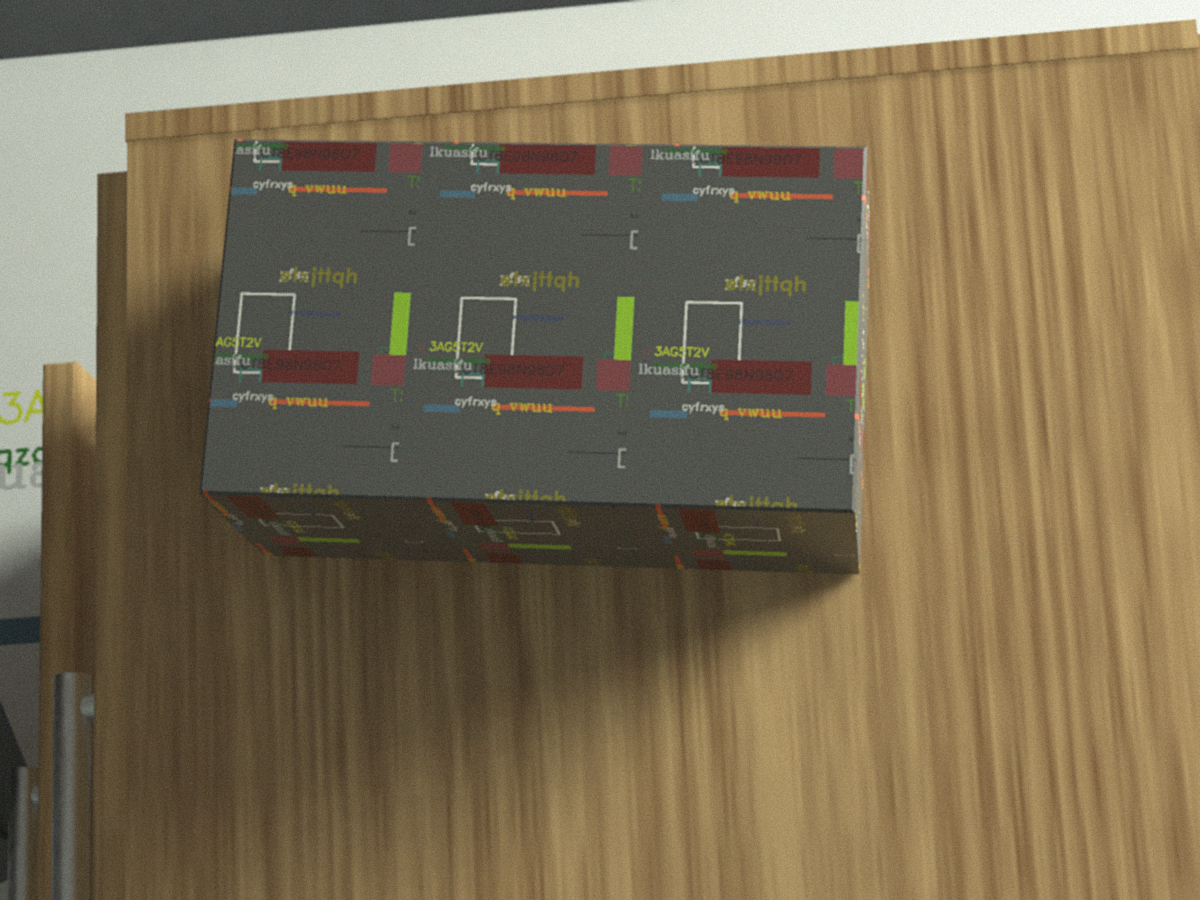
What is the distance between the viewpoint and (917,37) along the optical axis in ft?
3.518

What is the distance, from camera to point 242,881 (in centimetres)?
66.5

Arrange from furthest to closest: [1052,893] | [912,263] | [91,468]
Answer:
1. [91,468]
2. [912,263]
3. [1052,893]

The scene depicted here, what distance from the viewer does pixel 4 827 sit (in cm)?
96.6

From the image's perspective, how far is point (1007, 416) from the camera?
2.214 feet

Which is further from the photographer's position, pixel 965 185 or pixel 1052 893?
pixel 965 185

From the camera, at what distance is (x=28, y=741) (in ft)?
3.399

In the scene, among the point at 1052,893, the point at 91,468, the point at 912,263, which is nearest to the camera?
the point at 1052,893

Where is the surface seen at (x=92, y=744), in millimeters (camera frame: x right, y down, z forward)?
(-173, 100, 884)

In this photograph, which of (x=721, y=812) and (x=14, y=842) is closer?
(x=721, y=812)

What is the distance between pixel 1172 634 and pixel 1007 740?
5.0 centimetres

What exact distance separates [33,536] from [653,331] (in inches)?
19.91

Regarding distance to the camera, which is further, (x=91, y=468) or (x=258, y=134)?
(x=91, y=468)

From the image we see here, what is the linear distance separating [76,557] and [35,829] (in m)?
0.115

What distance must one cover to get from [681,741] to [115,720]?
15.2cm

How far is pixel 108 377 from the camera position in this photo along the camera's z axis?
0.716 m

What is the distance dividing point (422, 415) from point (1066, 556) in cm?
17.1

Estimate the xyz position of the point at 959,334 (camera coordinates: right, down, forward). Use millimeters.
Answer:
(94, -30, 682)

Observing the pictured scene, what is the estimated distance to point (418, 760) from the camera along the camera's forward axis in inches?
26.31

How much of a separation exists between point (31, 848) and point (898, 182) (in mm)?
426

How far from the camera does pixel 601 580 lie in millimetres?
675

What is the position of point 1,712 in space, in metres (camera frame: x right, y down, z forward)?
(-0.238, 0.104, 1.034)

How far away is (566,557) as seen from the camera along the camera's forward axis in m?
0.667
